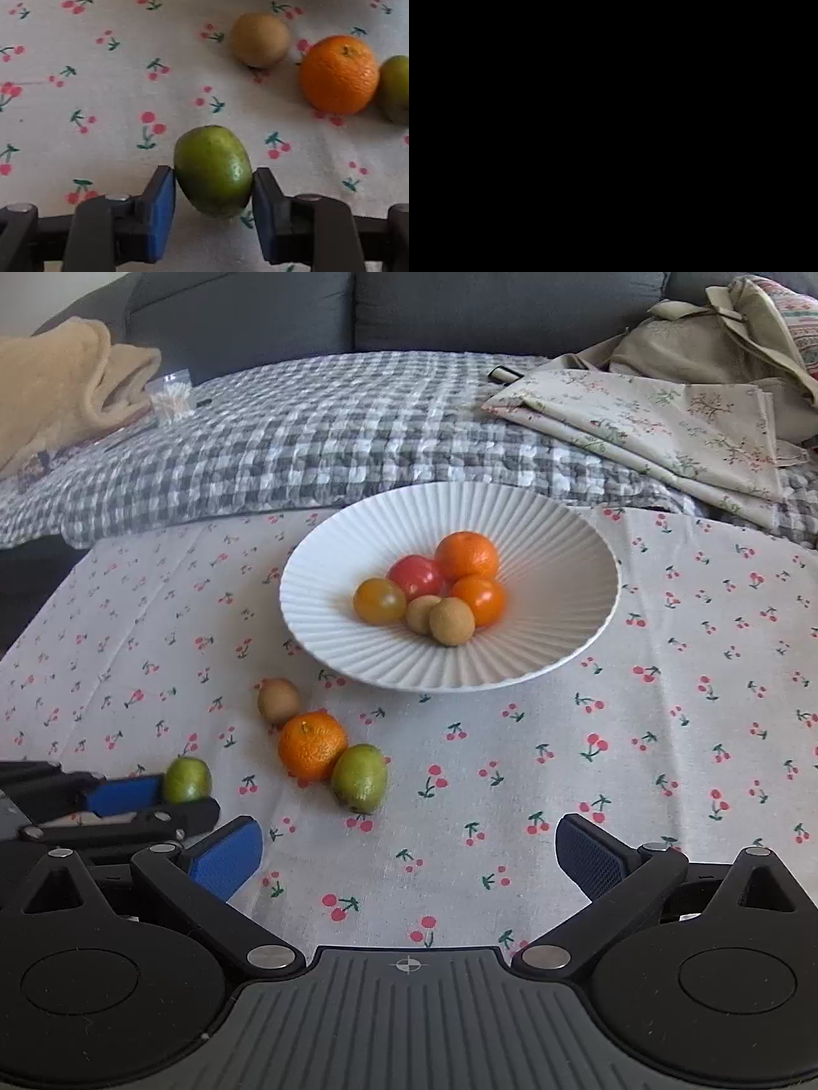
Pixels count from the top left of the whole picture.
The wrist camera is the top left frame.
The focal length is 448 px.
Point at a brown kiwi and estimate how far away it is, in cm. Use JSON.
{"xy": [261, 41], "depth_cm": 20.6}
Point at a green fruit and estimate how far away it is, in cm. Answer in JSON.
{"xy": [212, 169], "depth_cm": 14.6}
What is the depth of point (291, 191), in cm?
18.0
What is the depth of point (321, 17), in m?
0.240
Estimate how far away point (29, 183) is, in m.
0.183
